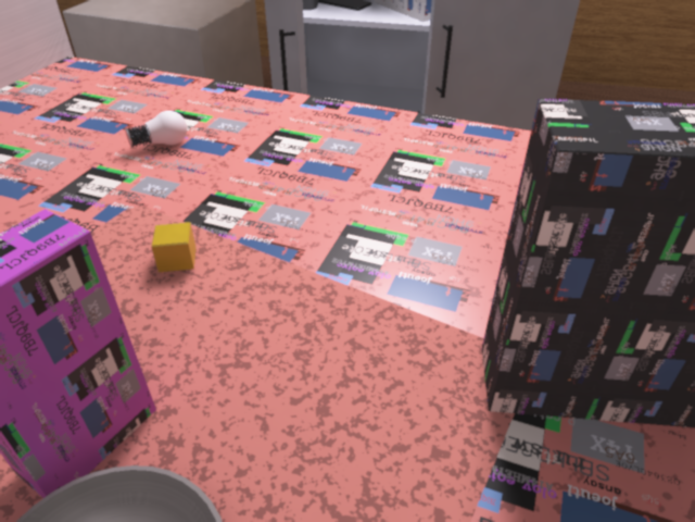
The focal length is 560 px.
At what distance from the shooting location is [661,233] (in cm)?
30.7

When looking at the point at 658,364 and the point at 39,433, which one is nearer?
the point at 39,433

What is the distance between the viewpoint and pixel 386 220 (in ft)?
2.007

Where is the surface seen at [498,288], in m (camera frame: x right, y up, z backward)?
(0.111, -0.020, -0.411)

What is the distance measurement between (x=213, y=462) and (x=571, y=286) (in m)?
0.266

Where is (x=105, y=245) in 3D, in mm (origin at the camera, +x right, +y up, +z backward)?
(-249, 16, -579)

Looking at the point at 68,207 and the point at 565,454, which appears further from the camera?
the point at 68,207

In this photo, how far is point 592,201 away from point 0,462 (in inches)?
16.57

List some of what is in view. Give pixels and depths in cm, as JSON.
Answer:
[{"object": "box", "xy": [62, 356], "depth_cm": 33.0}, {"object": "cube", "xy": [174, 247], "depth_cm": 52.8}, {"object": "bulb", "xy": [159, 131], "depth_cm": 71.0}]

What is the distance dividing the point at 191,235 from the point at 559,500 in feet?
1.280

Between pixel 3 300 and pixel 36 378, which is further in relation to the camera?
pixel 36 378

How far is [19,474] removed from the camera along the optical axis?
1.231 feet

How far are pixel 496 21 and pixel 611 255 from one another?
1.153 m

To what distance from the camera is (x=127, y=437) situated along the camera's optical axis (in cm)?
40.8

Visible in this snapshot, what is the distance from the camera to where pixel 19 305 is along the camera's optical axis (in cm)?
29.4

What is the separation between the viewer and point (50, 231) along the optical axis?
0.315 meters

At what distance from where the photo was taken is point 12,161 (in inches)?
27.91

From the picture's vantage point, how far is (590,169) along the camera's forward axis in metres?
0.286
